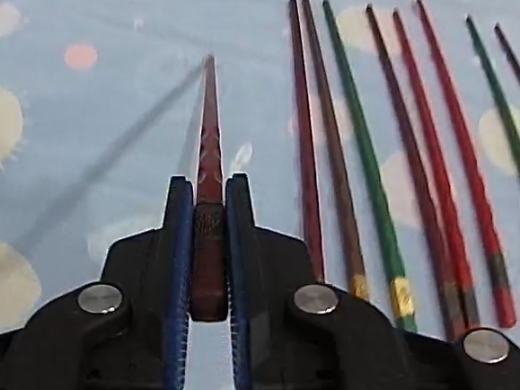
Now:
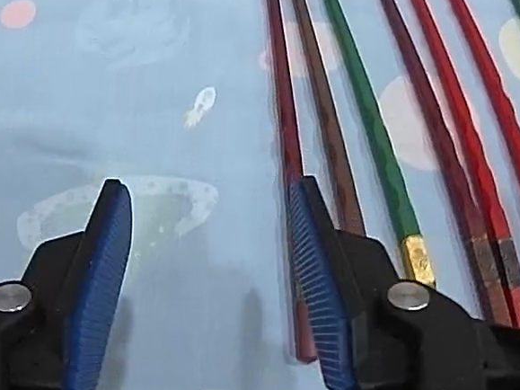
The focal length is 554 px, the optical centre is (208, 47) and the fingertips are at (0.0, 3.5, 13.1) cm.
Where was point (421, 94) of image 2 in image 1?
[414, 167]
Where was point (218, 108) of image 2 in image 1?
[254, 162]
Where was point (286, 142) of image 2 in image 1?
[307, 197]
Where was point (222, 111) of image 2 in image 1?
[257, 166]
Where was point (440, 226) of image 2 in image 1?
[420, 273]
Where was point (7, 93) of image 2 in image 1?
[73, 129]
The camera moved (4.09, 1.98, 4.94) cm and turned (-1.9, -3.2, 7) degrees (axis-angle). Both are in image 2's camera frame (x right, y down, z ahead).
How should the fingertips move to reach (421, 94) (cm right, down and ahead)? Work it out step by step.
Match in image 1: (414, 167)
Lens distortion: too large to triangulate
Depth ≈ 22.5 cm
Right of the camera ≈ 9.2 cm
Down from the camera ≈ 2.0 cm
Offset = (right, down, depth) - fingertips = (9.2, 2.0, 22.5) - (0.0, 3.5, 13.1) = (9.2, -1.5, 9.4) cm
If I closed now, would that point be between the fingertips? no
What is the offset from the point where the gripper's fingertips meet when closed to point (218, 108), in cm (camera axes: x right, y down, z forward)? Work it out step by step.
Match in image 1: (254, 162)
Lens distortion: small
Without the rotation = (254, 162) rotated by (1.9, 3.2, -7) degrees = (297, 135)
Shift in x = 297 - 218 = 79 px
Pixels from centre = 297 - 208 = 89 px
Depth = (focal length · move right - pixels from centre · move ahead) / shift = (554 · 4.09 - 89 · 4.94) / 79 = (2265.86 - 439.66) / 79 = 1826.2 / 79 = 23.1 cm
Right of the camera = (x - centre x) · depth / focal length = (218 - 208) · 23.1 / 554 = 0.4 cm
Down from the camera = (y - centre y) · depth / focal length = (108 - 47) · 23.1 / 554 = 2.5 cm
Offset = (right, down, depth) - fingertips = (0.4, 2.5, 23.1) - (0.0, 3.5, 13.1) = (0.4, -1.0, 10.0) cm
If I closed now, would that point be between the fingertips? no
